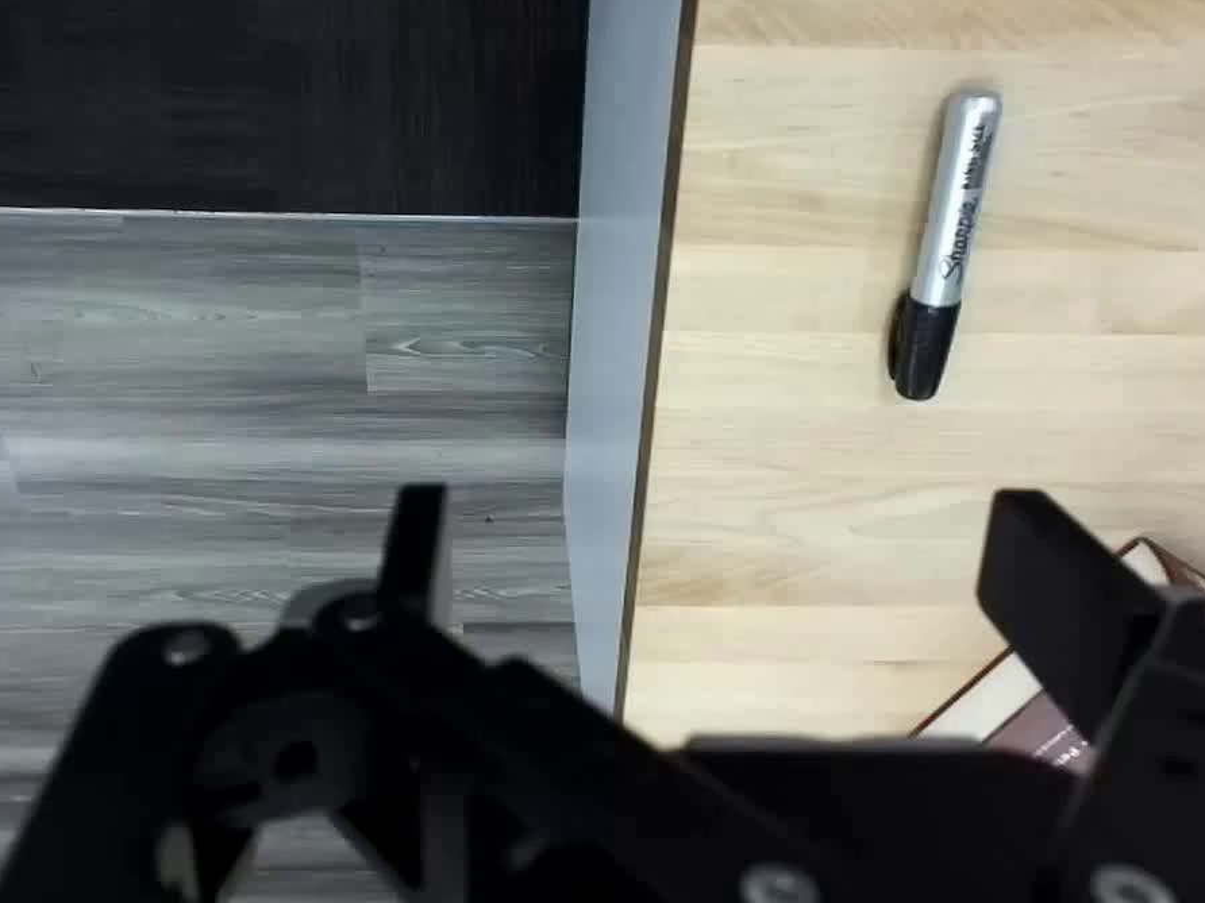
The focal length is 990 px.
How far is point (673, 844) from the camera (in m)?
0.073
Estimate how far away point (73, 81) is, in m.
1.195
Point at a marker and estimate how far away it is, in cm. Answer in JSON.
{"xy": [927, 311], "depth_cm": 43.8}
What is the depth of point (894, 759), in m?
0.095
